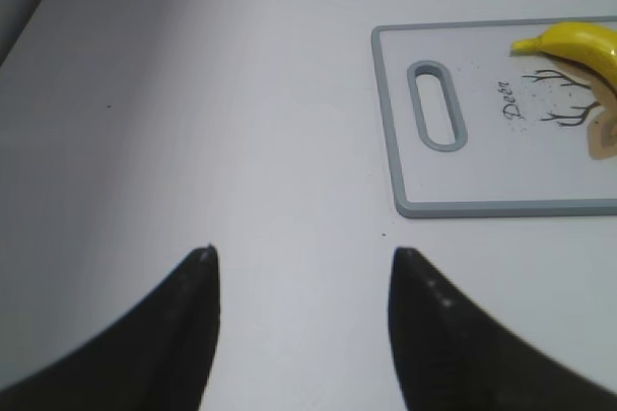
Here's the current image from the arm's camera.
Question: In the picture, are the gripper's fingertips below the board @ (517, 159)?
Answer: yes

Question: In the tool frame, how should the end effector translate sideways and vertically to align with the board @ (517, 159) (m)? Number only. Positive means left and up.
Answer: [-0.176, -0.075]

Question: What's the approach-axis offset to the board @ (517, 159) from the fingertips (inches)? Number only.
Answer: 11.0

